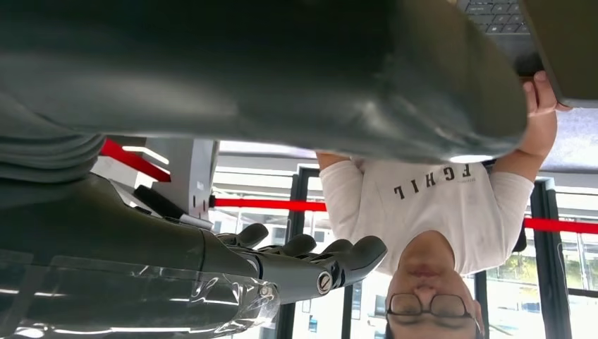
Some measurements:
**Am I right that pixel (284, 193) is closer to the camera than pixel (542, 226), or not? (Y/N)**
N

**What's the camera's distance to pixel (286, 167)? I need it in m. Just the number.**
3.82

**Between pixel (286, 167) and pixel (161, 178), what's the distance? I need it in m. Just the number.**
2.62

**Estimate the distance from the camera to pixel (551, 323). I need it in m. Just the number.**
2.64

**From this vantage point, how far off is pixel (161, 178)? I need it in m. Just the number.**
1.23

**So how far away from us is pixel (343, 188) in this picture? I need it in m. Just the number.**
0.79

